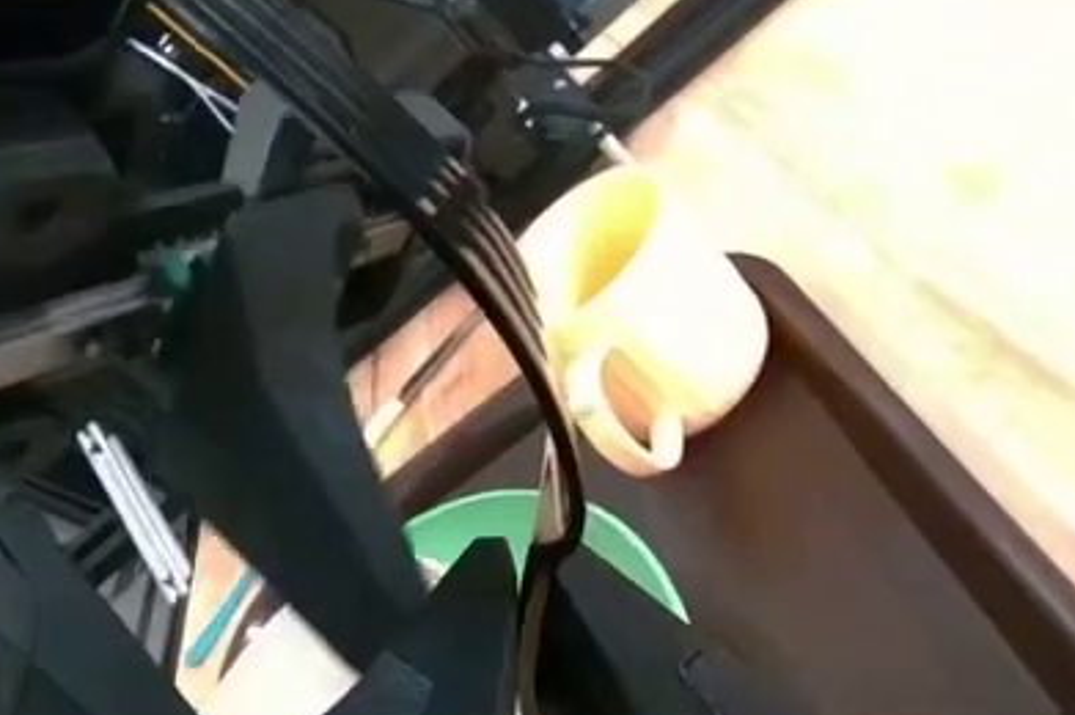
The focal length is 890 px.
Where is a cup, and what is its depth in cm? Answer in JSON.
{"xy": [650, 309], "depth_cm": 32.6}
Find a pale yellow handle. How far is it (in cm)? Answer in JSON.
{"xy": [639, 457], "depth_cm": 33.0}
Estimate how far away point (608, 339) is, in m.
0.329
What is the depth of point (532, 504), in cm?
36.9
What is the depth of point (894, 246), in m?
0.366
